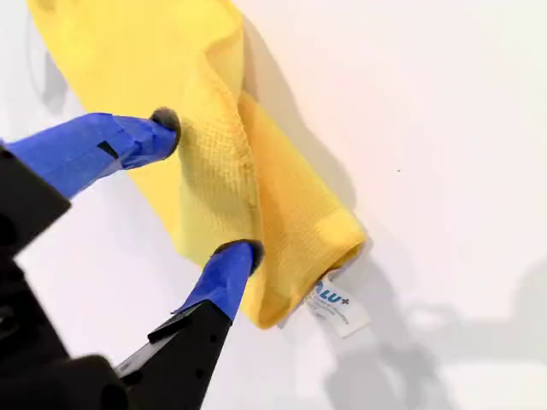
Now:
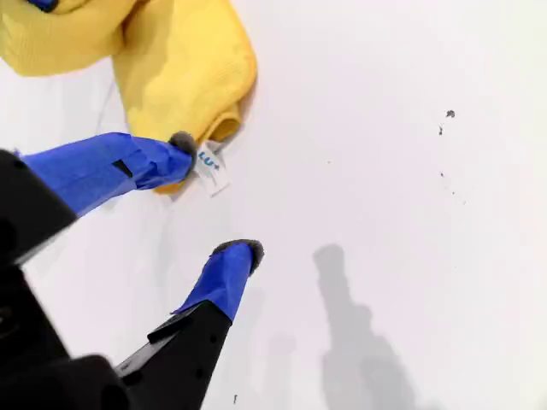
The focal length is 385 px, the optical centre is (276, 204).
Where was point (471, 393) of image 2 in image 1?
out of view
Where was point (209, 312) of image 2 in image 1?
on the gripper
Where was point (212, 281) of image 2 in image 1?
on the gripper
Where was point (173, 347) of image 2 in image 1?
on the gripper
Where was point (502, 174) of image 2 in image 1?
out of view
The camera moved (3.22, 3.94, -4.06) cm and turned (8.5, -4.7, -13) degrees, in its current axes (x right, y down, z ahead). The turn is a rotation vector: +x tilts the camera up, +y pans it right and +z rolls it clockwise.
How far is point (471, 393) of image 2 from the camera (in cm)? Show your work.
In image 1: out of view, so can't triangulate
Depth ~ 16.2 cm
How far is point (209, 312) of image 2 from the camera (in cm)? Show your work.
In image 1: it moves with the camera, so can't triangulate
Depth ~ 9.7 cm
